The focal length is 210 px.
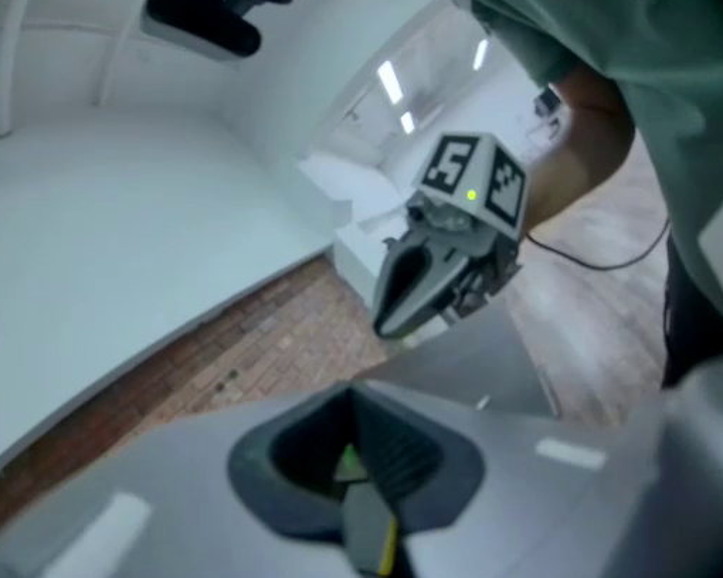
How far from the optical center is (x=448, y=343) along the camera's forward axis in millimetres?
700

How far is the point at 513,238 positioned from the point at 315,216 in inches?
53.09

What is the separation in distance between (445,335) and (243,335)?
2.540 feet

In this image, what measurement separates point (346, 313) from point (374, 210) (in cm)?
172.1

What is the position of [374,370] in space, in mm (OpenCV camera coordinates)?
(60, 353, 899)

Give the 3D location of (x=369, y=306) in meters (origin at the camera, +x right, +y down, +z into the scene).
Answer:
(0.055, 0.125, 1.496)

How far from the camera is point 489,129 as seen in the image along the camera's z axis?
3.463 meters

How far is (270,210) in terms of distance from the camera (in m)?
1.123

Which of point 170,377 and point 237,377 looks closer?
point 170,377

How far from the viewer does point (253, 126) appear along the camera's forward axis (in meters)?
1.274

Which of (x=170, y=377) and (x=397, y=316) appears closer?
(x=397, y=316)

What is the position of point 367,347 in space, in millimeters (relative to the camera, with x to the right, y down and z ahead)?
(40, 350, 1251)

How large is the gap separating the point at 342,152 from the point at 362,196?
1.589 m

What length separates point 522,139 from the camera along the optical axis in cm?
330.7

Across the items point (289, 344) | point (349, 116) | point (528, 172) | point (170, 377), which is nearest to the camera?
point (528, 172)

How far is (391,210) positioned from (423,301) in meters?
3.381

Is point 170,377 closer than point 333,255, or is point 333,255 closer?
point 170,377

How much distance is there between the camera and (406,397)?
0.299 ft

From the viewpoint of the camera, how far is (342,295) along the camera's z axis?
1362 millimetres

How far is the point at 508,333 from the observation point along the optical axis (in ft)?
1.750

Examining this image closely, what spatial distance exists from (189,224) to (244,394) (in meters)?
0.704

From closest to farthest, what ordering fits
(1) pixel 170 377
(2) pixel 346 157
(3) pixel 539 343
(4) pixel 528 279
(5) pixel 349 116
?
(1) pixel 170 377 < (3) pixel 539 343 < (4) pixel 528 279 < (5) pixel 349 116 < (2) pixel 346 157

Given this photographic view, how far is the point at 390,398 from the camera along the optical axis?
0.090 m
